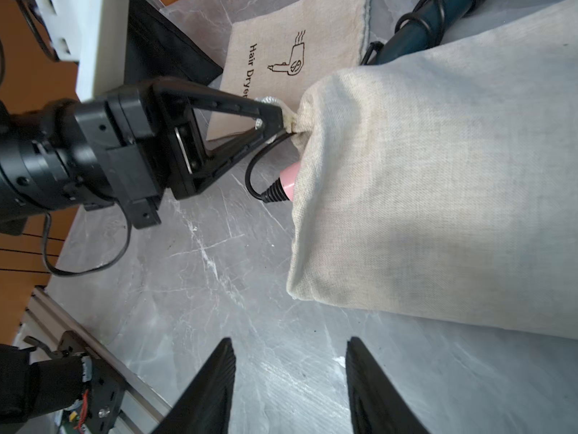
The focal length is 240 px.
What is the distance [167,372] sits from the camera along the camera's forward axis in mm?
309

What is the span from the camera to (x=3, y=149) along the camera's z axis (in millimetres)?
128

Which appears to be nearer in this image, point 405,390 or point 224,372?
point 224,372

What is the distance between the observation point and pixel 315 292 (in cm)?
19.1

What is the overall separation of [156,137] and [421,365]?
240 mm

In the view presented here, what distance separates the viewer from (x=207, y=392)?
69mm

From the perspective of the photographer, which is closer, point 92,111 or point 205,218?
point 92,111

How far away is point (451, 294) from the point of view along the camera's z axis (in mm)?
168

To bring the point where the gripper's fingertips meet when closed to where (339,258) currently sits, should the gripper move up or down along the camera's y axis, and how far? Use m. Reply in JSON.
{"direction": "up", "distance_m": 0.021}

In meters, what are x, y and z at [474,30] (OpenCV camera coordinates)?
(0.189, -0.176, 0.241)

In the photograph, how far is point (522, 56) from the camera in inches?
6.02

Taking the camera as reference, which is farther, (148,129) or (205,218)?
(205,218)

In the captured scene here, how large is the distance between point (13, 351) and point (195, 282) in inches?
9.30

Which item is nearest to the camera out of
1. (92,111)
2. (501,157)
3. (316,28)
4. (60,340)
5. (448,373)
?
(92,111)

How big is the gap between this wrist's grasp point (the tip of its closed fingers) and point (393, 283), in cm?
10.9

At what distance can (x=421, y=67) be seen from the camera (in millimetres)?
164

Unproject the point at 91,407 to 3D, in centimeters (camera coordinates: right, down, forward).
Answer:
(-27.2, 24.4, 34.0)

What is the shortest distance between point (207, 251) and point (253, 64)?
0.913 feet

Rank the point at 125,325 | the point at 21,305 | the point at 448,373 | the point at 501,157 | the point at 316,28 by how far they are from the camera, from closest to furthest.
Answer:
1. the point at 501,157
2. the point at 448,373
3. the point at 316,28
4. the point at 125,325
5. the point at 21,305

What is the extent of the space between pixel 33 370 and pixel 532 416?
1.714ft

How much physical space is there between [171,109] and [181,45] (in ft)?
1.072

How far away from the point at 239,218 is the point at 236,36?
1.000 ft

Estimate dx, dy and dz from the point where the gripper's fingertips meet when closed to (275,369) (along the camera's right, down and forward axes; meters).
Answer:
(-0.015, 0.093, 0.150)

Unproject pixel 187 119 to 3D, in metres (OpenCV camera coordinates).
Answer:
(-0.060, -0.054, 0.144)

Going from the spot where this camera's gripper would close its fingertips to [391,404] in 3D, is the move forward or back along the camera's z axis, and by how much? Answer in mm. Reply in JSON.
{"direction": "back", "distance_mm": 32}

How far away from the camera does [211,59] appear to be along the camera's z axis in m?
0.452

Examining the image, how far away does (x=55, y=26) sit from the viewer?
12.4 centimetres
